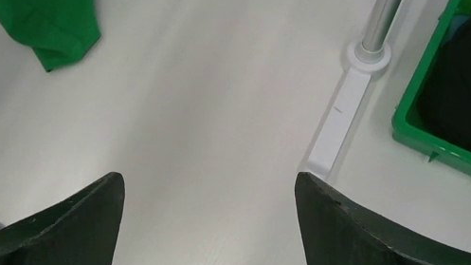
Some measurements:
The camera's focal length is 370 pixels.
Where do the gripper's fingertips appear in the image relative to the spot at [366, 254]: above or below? Above.
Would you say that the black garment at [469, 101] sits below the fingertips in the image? No.
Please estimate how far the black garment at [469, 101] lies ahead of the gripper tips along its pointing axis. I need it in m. 0.188 m.
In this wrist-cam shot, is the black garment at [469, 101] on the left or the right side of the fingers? Right.
